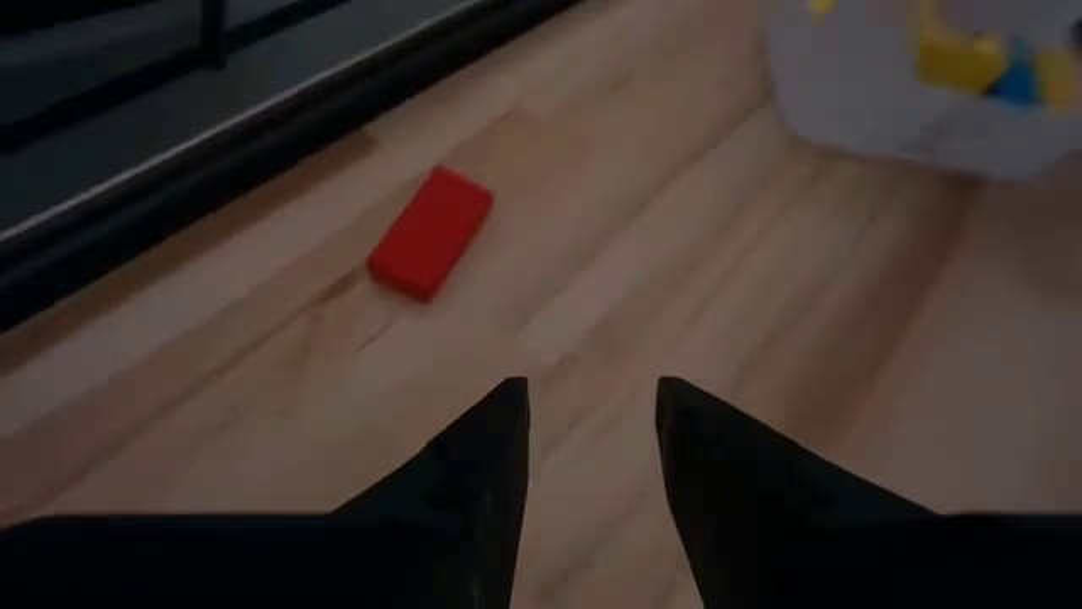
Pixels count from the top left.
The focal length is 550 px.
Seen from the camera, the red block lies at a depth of ten inches.
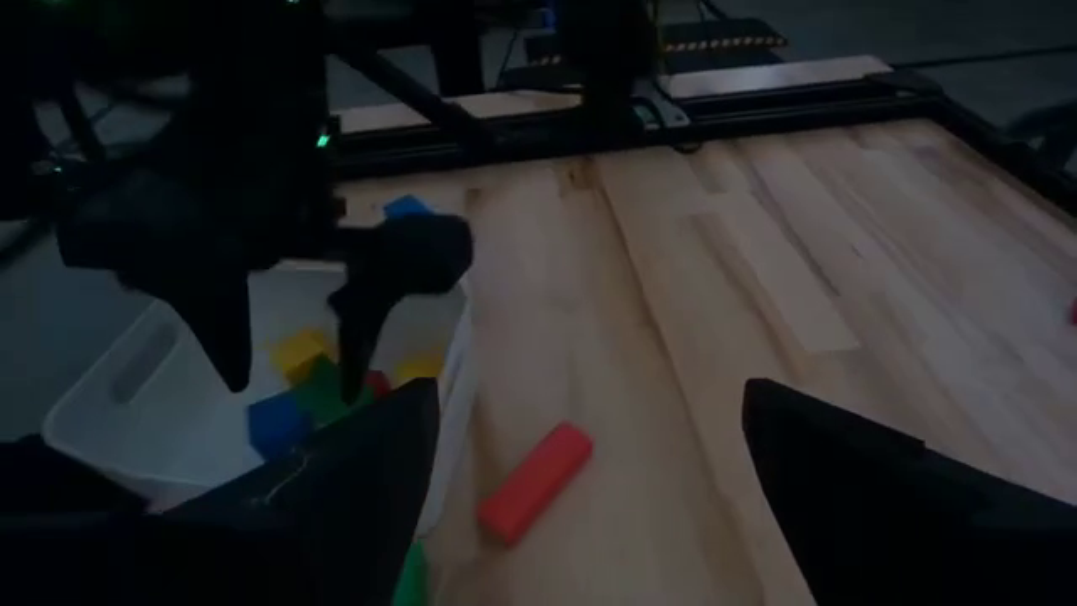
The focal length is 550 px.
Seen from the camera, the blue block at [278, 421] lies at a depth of thirteen inches.
